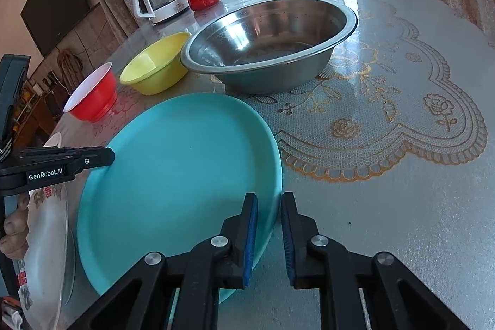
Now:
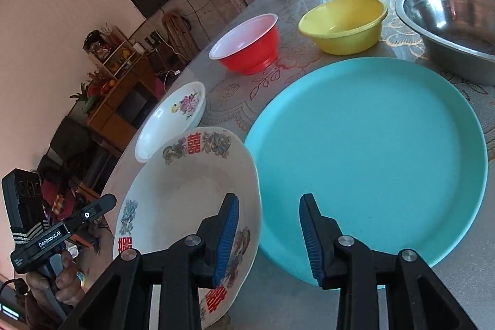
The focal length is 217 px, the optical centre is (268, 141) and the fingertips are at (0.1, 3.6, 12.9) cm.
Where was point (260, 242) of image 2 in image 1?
[87, 275]
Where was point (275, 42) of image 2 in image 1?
[111, 89]
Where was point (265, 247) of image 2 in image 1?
[91, 280]
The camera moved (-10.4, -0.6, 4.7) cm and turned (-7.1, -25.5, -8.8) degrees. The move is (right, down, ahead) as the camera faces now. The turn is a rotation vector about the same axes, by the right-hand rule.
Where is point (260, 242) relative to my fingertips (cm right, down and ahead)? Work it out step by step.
In image 1: (87, 275)
Lens distortion: too large to triangulate
Depth by eye ~ 14.2 cm
Right of the camera ~ -0.5 cm
Down from the camera ~ 7.1 cm
Offset = (right, down, depth) - fingertips = (-0.5, 7.1, 14.2) - (0.1, 3.6, 12.9) = (-0.6, 3.5, 1.3) cm
Between the fingers? no
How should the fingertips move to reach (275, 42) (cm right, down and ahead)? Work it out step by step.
In image 1: (111, 89)
Lens distortion: too large to triangulate
Depth by eye ~ 28.2 cm
Right of the camera ~ 1.0 cm
Down from the camera ~ -13.9 cm
Offset = (right, down, depth) - fingertips = (1.0, -13.9, 28.2) - (0.1, 3.6, 12.9) = (0.9, -17.5, 15.3) cm
Between the fingers? no
